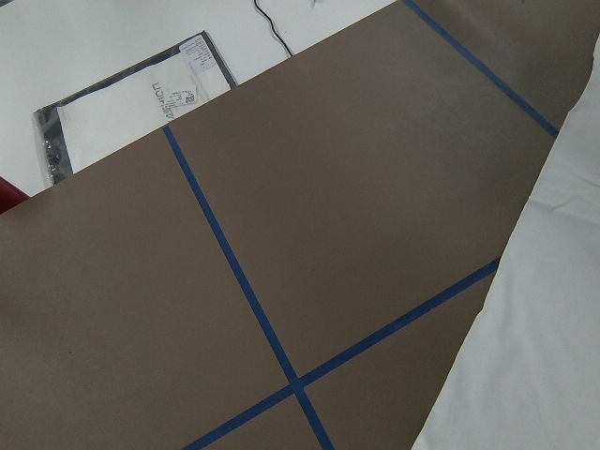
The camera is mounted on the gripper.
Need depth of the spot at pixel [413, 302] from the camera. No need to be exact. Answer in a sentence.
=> From the look of it, the spot at pixel [413, 302] is 45 cm from the camera.
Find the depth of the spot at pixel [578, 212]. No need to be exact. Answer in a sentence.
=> Looking through the camera, the spot at pixel [578, 212] is about 46 cm away.
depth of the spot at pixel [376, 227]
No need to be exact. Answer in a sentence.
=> The camera sees the spot at pixel [376, 227] at a depth of 50 cm.
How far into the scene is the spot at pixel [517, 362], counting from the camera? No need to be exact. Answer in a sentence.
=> In camera coordinates, the spot at pixel [517, 362] has a depth of 41 cm.
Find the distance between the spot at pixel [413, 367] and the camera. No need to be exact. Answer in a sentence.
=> The estimated depth of the spot at pixel [413, 367] from the camera is 43 cm.
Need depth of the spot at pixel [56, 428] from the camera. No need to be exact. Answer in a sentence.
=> The camera depth at the spot at pixel [56, 428] is 46 cm.
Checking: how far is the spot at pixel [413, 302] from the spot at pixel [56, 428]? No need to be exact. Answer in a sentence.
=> The estimated distance from the spot at pixel [56, 428] to the spot at pixel [413, 302] is 40 cm.
